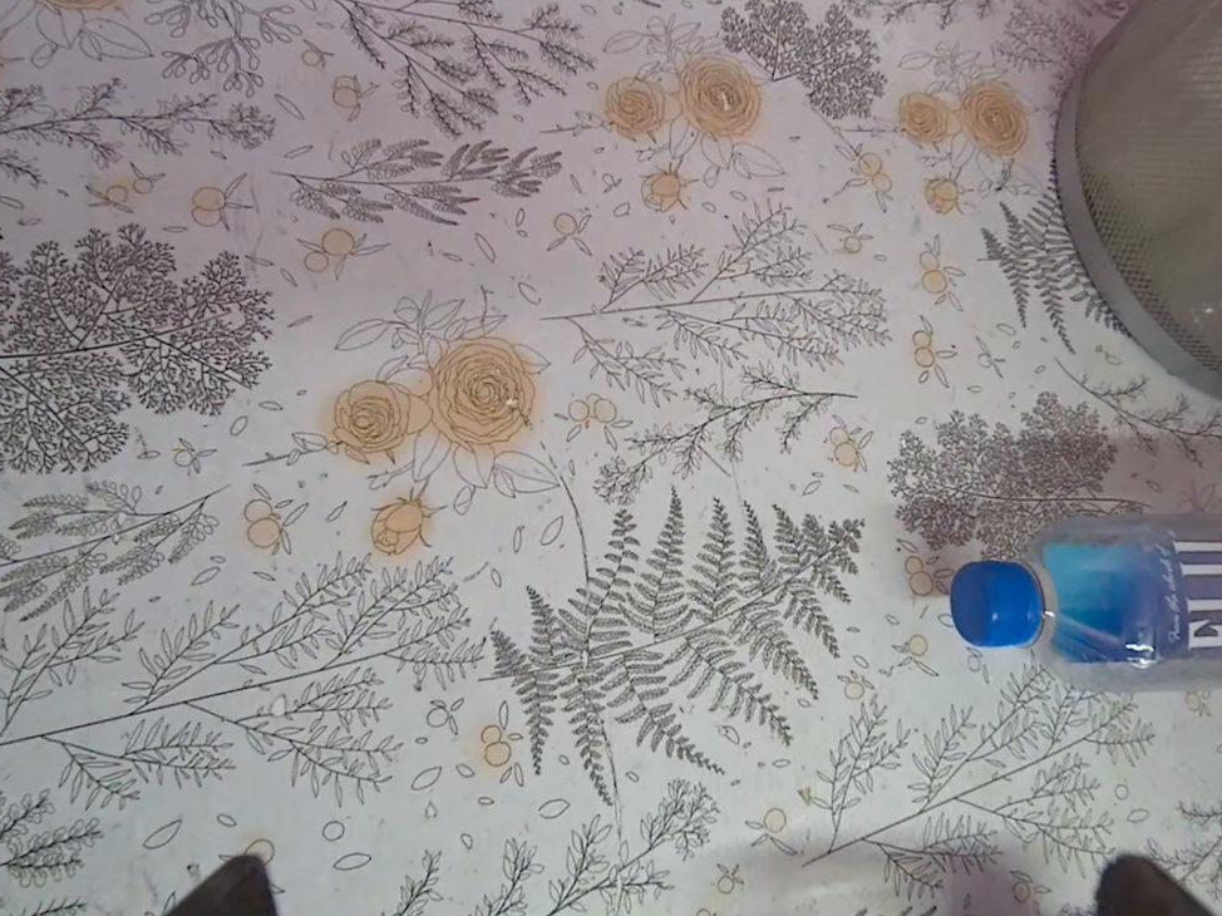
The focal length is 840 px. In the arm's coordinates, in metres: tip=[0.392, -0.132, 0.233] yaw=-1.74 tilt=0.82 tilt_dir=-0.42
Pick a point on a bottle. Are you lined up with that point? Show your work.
Bottle: at (1136, 599)
Spot straight below the gripper: (543, 763)
Gap right in the picture ≈ 0.204 m
Gap up in the picture ≈ 0.052 m
Picture right, in the arm's axes = (cos(yaw), sin(yaw)) = (cos(-1.74), sin(-1.74)) = (-0.168, -0.986)
Picture up, in the arm's axes = (-sin(yaw), cos(yaw)) = (0.986, -0.168)
Move = gap right * picture right + gap up * picture up = 0.204 * (-0.168, -0.986) + 0.052 * (0.986, -0.168) = (0.017, -0.210) m
Target = tip + move = (0.392, -0.132) + (0.017, -0.210) = (0.409, -0.342) m
Distance to move = sqrt(0.017^2 + (-0.210)^2) = 0.211 m
Lined up (within 0.02 m)? 0.211 >= 0.02, so no
